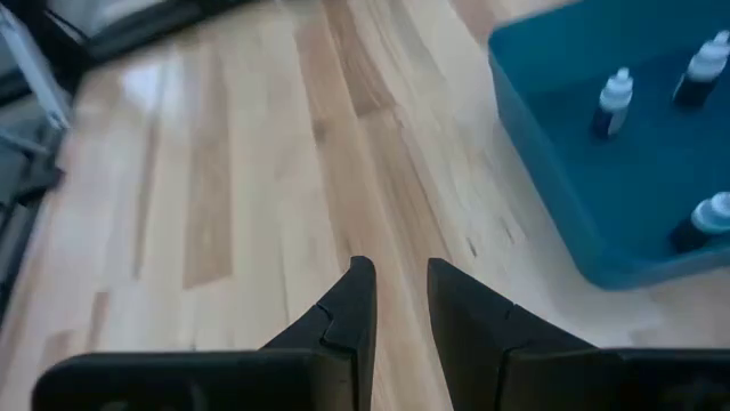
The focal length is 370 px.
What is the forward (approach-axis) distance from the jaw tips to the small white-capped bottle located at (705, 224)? 9 cm.
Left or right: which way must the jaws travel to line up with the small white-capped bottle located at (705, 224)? Right, I think.
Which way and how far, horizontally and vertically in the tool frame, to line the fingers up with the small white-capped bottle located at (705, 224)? The gripper should go 17 cm right and 2 cm down.
